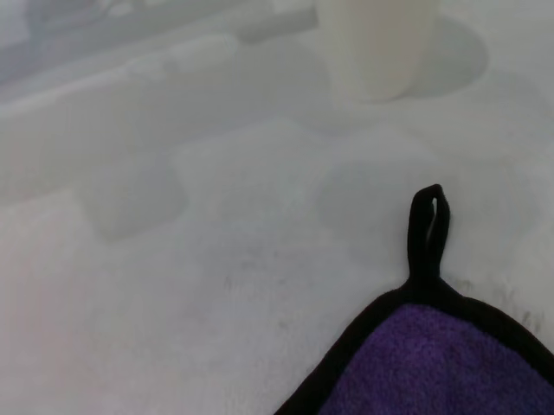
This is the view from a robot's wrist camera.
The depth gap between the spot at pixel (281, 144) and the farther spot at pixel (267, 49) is 5 cm.
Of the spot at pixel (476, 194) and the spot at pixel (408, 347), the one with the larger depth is the spot at pixel (476, 194).
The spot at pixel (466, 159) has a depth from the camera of 27 cm.
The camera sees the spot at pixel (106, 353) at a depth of 23 cm.
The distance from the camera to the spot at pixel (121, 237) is 26 cm.
